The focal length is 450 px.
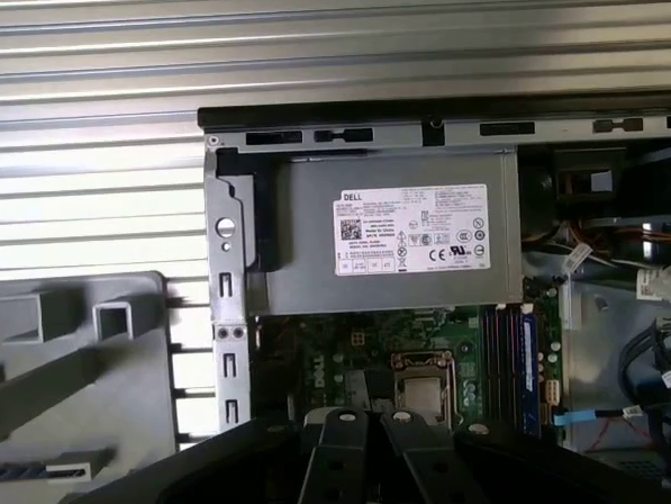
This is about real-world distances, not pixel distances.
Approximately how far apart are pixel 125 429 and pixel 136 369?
0.05 m

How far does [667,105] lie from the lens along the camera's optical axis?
215 mm

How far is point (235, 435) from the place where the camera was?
103 millimetres

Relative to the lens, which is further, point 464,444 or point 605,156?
point 605,156

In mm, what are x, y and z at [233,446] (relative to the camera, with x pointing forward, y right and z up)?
(98, -23, -43)

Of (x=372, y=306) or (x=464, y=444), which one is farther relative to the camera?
(x=372, y=306)

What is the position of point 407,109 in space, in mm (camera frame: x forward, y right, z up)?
(212, 34, 68)

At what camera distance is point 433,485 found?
3.22 inches

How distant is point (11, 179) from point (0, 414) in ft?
0.69

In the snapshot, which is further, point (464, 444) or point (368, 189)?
point (368, 189)

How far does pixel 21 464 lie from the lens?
0.37m

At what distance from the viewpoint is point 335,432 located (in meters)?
0.11

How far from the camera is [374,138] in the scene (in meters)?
0.21

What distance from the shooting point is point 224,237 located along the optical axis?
208 mm

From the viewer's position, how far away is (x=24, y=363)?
0.37 m

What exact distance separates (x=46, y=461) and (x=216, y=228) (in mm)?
308

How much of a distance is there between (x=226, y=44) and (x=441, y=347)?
1.016 feet

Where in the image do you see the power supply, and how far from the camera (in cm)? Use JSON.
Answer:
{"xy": [397, 246], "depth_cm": 22.4}
